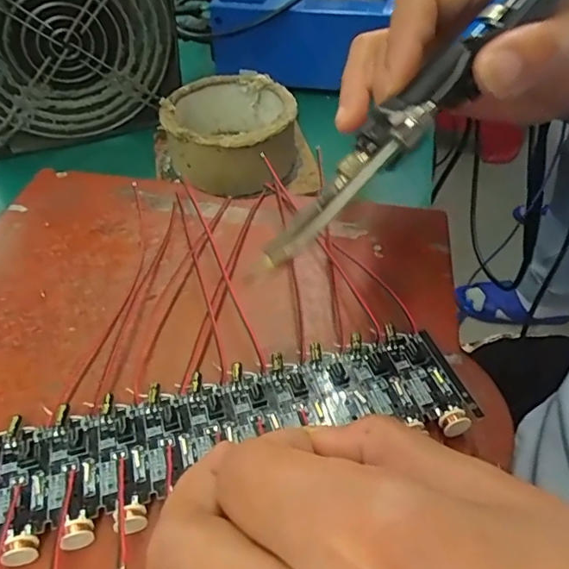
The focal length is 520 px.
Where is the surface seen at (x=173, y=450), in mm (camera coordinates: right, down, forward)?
(-38, 56, 178)

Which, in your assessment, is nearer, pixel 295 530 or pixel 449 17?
pixel 295 530

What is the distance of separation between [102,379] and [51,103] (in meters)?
0.23

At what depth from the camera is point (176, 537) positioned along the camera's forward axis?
118mm

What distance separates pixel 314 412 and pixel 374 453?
4.7cm

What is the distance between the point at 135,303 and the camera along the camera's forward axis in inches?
8.89

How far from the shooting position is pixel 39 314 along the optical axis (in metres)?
0.22

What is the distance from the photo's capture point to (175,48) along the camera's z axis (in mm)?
360

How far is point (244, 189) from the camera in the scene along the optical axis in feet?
1.07

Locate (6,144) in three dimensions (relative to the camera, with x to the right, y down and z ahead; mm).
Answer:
(-196, -99, 353)

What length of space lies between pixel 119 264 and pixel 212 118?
0.559 feet

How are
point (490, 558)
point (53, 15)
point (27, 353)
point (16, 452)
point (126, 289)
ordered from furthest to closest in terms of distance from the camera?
point (53, 15) → point (126, 289) → point (27, 353) → point (16, 452) → point (490, 558)

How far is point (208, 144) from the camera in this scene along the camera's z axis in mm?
301

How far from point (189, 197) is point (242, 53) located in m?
0.21

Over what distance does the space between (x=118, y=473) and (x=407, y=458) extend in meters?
0.09

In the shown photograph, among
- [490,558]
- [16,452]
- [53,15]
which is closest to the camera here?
[490,558]

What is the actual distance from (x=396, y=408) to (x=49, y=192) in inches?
8.45

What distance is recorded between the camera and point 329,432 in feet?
0.51

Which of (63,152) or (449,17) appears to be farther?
(63,152)

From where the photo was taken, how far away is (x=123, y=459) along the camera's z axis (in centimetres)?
17.5

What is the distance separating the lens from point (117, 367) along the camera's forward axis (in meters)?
0.20

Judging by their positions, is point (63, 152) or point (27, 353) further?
point (63, 152)

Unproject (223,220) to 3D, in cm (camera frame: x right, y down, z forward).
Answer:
(-3.2, -3.3, 26.4)
